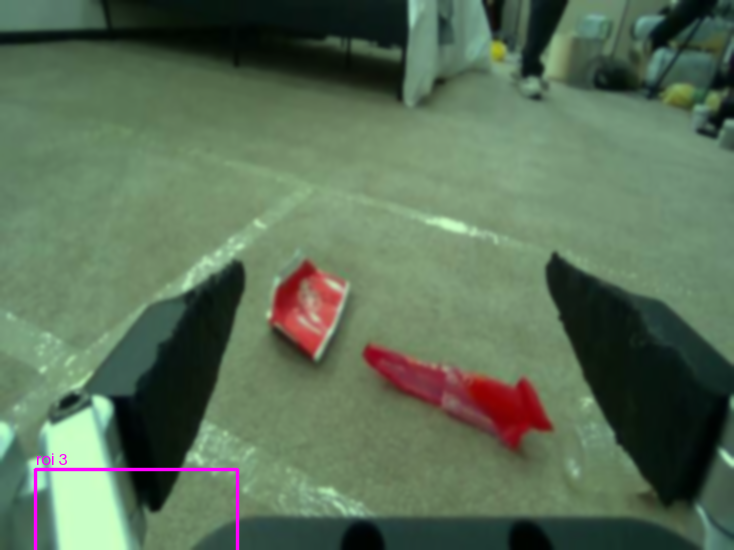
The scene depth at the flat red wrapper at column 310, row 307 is 546mm.
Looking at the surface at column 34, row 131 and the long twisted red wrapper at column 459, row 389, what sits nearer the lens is the long twisted red wrapper at column 459, row 389.
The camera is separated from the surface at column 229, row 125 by 1273mm.
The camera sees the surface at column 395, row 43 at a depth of 1769mm.
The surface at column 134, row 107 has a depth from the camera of 1335mm.
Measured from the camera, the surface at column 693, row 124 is 1959mm away.
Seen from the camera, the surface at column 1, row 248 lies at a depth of 635mm.
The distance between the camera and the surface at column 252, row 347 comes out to 518mm.
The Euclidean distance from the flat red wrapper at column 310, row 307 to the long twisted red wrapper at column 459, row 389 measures 228mm.
